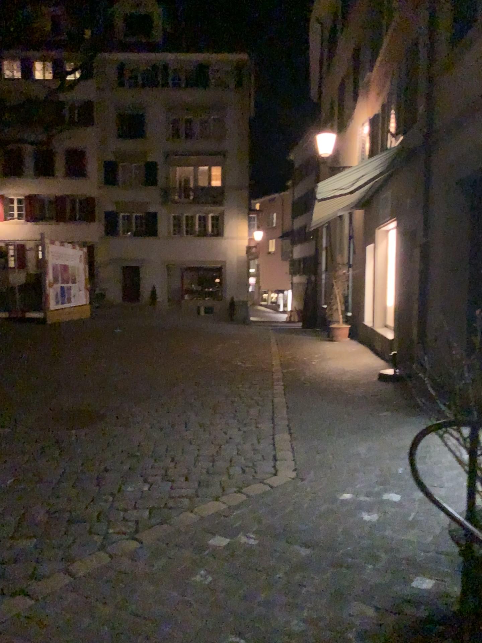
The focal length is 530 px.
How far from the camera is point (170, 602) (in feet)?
7.71

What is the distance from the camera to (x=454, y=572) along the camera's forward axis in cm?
247

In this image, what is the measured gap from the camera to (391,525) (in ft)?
9.75

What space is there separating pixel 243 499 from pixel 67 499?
3.74ft

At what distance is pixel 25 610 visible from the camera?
2.34 metres

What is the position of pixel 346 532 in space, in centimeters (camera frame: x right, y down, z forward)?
(58, 120, 291)

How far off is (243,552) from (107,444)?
2030 mm

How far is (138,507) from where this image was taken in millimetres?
3305

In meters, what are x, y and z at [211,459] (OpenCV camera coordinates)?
(-0.23, 1.13, 4.11)

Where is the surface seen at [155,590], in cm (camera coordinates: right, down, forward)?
(-39, 127, 244)

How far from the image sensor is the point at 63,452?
427 cm

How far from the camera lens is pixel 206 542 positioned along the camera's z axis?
286 cm

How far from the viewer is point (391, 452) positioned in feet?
13.6

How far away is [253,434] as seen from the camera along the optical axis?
472cm
